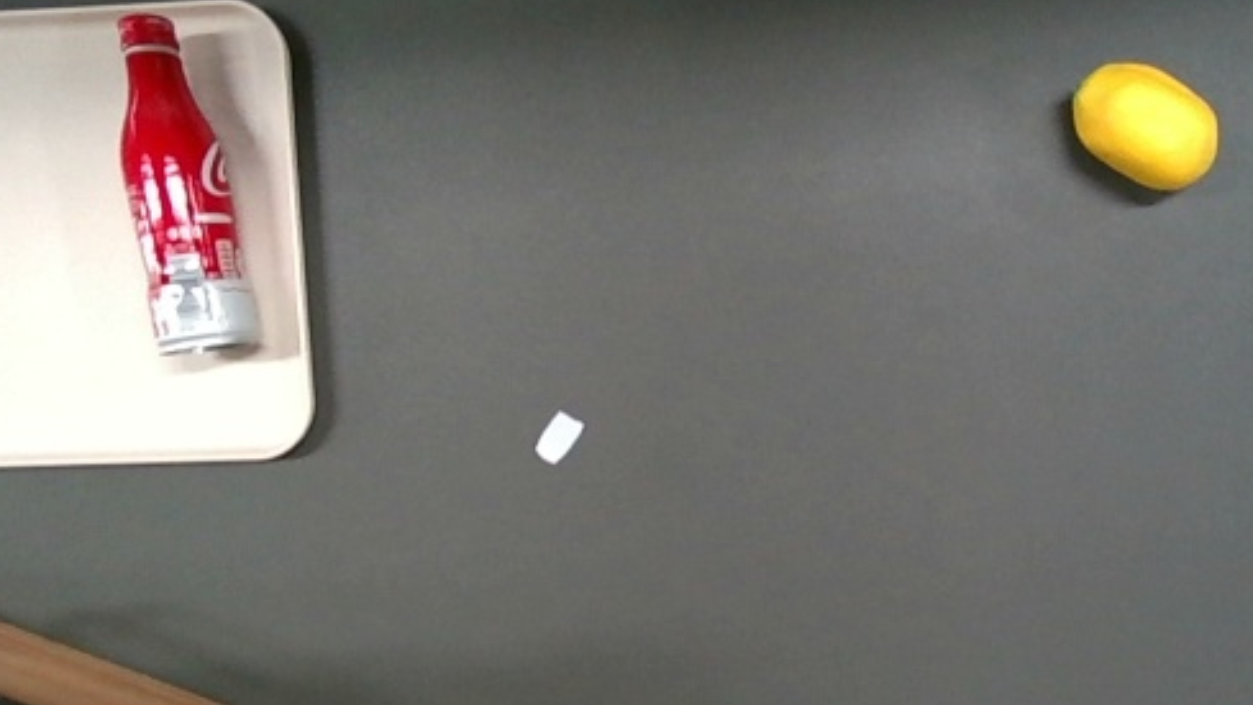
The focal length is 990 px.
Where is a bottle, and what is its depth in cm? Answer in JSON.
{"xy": [201, 303], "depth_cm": 55.7}
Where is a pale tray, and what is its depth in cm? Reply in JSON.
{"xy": [47, 373], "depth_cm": 60.1}
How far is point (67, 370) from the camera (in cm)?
60.0
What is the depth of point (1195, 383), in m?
0.57
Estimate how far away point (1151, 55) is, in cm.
55.7
